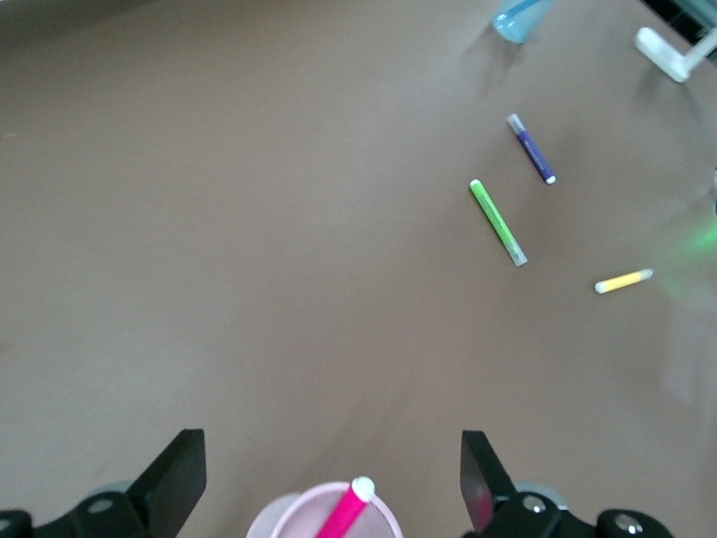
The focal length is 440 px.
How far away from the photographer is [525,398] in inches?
18.34

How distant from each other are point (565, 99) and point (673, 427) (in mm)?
590

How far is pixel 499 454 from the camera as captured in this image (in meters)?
0.423

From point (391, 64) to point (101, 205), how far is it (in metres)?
0.461

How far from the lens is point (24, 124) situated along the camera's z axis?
395 mm

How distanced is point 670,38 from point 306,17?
106.8 centimetres

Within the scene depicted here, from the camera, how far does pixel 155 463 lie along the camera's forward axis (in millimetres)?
124

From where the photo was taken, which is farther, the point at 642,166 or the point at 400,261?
the point at 642,166

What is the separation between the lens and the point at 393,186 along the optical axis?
537 mm

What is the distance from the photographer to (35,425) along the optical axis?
29.9 cm

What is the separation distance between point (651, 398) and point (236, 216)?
54.2 centimetres

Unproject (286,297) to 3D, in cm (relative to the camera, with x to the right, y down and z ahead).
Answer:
(-7.2, 2.3, 41.5)

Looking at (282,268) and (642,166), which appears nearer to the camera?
(282,268)

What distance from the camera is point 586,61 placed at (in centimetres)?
92.8

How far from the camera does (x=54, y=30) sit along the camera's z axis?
453 mm

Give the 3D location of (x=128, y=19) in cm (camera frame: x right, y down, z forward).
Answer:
(-27.1, -29.5, 49.9)

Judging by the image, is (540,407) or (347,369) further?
(540,407)
